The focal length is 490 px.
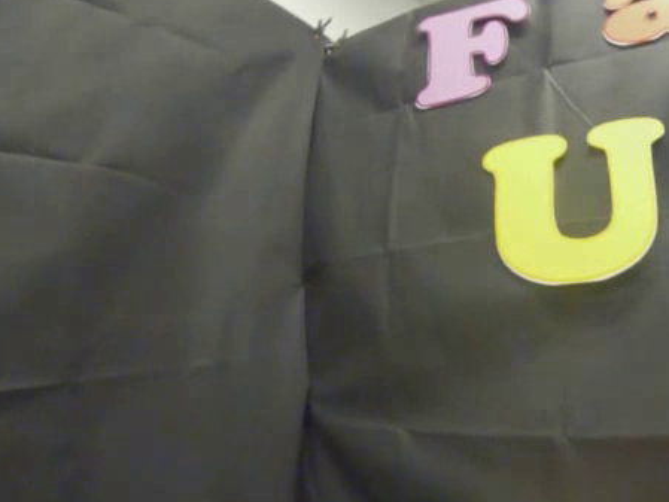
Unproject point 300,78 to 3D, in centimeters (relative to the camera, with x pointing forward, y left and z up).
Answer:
(153.2, 17.3, 64.6)

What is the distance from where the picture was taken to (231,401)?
1.040 metres

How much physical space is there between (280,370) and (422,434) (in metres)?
0.424

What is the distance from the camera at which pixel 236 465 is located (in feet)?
3.204

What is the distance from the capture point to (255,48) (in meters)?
1.398

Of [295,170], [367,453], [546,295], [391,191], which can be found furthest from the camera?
[295,170]

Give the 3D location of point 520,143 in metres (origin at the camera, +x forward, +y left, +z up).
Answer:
(0.950, -0.375, 0.271)

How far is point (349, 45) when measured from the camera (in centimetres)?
153.4

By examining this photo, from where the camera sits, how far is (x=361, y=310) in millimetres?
1116

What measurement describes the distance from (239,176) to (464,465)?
0.965m

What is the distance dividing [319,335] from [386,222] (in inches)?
14.00

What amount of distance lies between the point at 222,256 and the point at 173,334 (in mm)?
249

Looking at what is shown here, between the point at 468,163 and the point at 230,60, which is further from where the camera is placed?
the point at 230,60

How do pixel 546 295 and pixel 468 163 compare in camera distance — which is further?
pixel 468 163

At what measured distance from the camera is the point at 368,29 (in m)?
1.508

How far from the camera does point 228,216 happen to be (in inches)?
47.37

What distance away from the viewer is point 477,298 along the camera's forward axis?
2.936 feet

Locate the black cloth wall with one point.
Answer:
(97, 312)
